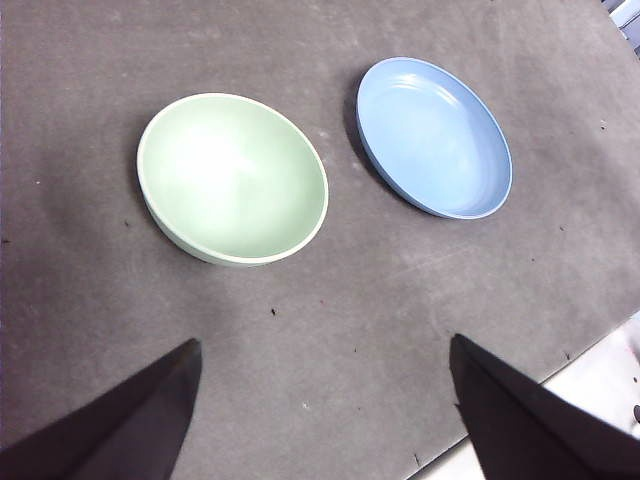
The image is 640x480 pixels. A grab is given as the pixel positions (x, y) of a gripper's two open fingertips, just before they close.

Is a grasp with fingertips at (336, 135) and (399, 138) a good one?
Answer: Yes

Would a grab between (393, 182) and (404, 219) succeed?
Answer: No

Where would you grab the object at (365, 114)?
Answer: [[377, 197], [398, 143]]

